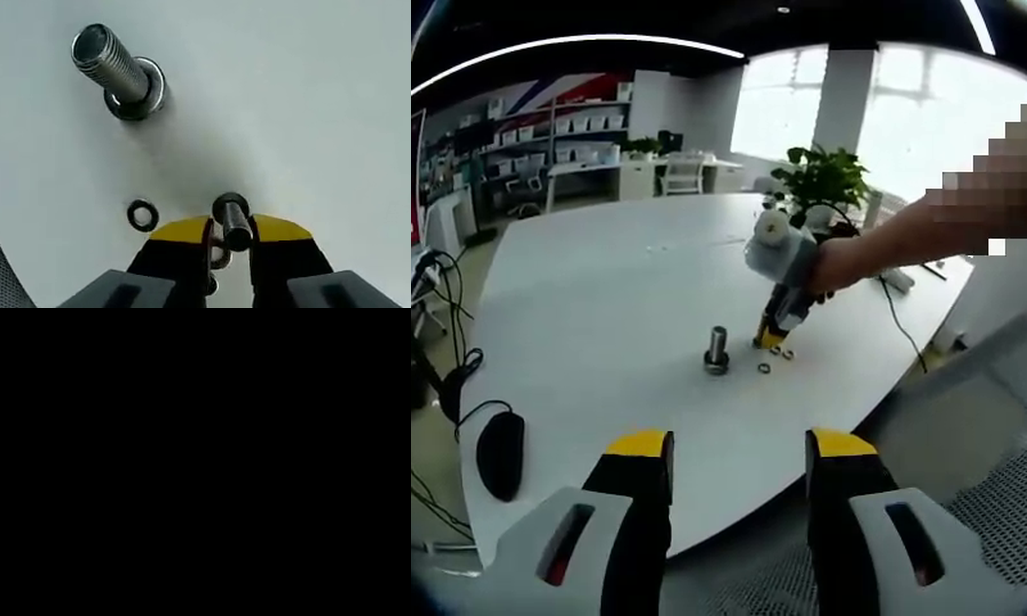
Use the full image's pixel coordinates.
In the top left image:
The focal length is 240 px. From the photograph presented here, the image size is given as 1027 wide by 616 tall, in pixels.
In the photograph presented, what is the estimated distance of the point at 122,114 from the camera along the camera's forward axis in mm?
130

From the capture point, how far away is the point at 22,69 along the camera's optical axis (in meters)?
0.15

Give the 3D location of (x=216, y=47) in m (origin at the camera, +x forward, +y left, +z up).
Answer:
(0.148, -0.007, 0.070)

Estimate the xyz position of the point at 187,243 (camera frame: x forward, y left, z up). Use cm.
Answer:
(9.4, 0.8, -3.7)

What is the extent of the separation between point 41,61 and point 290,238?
209 millimetres

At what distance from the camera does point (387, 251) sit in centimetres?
13.8

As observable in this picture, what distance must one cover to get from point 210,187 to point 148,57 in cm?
9.3

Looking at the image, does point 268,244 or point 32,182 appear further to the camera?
point 32,182

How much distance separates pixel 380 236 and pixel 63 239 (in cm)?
23.2

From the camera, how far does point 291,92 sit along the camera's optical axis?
145 millimetres

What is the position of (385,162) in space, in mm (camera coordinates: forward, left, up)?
(141, -130, -13)

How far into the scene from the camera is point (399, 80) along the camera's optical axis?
0.14 meters

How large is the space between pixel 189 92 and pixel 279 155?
0.07 m

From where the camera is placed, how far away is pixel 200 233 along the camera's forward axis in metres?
0.10

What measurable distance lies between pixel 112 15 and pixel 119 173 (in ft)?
0.39

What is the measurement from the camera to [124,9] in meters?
0.15

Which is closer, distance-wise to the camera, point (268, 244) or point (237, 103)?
point (268, 244)

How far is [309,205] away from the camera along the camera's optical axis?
14.2cm

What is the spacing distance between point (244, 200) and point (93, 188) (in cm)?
9.7

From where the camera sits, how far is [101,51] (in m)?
0.07

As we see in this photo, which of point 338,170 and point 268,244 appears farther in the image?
point 338,170
